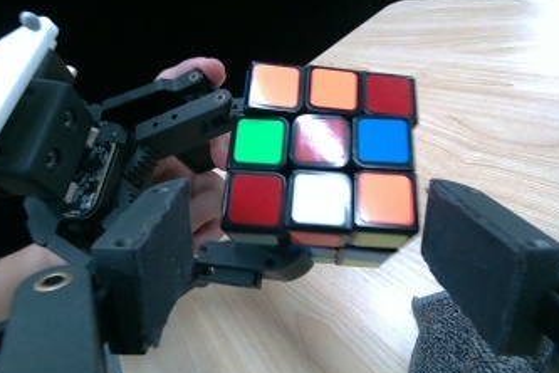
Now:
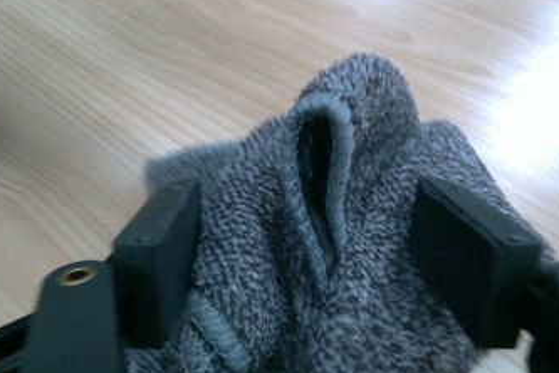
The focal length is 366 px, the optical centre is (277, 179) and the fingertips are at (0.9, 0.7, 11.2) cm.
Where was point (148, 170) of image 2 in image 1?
[413, 304]
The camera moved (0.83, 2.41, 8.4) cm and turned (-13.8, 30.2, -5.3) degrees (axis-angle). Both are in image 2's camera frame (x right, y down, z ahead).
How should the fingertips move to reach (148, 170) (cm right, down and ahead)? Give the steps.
Match in image 1: (413, 304)
Lens distortion: small
Without the rotation = (413, 304) rotated by (13.8, -30.2, 5.3) degrees = (204, 209)
Shift in x = 204 − 148 = 56 px
Pixels from centre = 204 − 277 = -73 px
Depth = (focal length × move right − pixels from centre × move ahead) / shift = (366 × 0.83 − (-73) × 8.4) / 56 = (303.78 − (-613.2)) / 56 = 916.98 / 56 = 16.4 cm
Right of the camera = (x − centre x) × depth / focal length = (148 − 277) × 16.4 / 366 = -5.8 cm
Down from the camera = (y − centre y) × depth / focal length = (170 − 179) × 16.4 / 366 = -0.4 cm
Offset = (right, down, depth) − fingertips = (-5.8, -0.4, 16.4) − (0.9, 0.7, 11.2) = (-6.7, -1.1, 5.2) cm
If I closed now, would that point be between the fingertips? no
